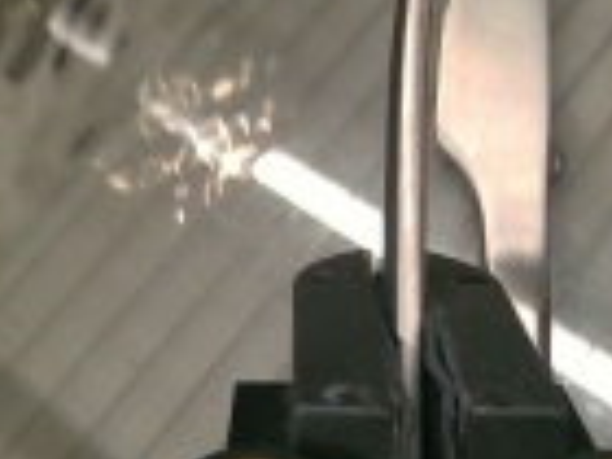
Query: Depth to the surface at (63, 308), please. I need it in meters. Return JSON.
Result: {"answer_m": 0.176}
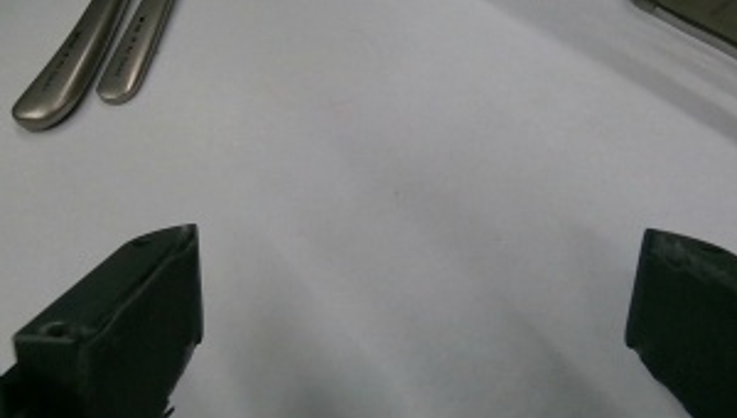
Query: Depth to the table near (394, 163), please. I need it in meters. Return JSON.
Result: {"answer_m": 0.149}
